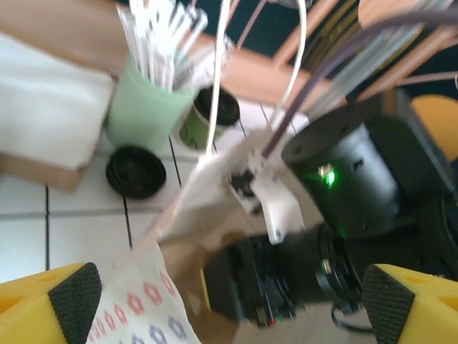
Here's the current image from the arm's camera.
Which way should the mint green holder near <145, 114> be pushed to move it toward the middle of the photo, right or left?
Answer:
right
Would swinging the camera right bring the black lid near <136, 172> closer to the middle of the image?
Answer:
no
